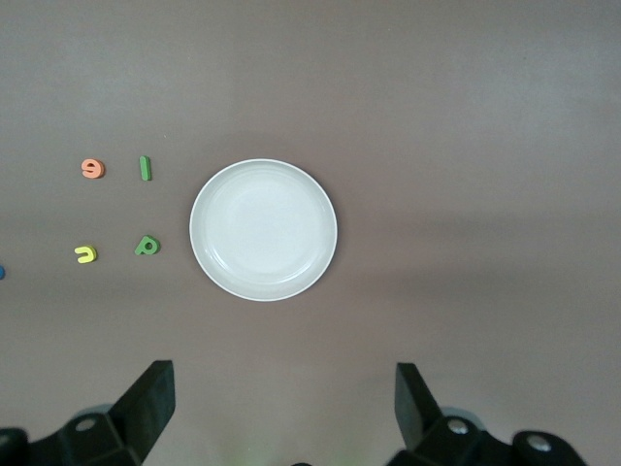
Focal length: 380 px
camera-nearest of the surface at (169, 374) and the surface at (338, 170): The surface at (169, 374)
farther object (the surface at (358, 98) | the surface at (141, 327)): The surface at (141, 327)
Euclidean distance the surface at (338, 170) to the surface at (141, 327): 37.8 cm
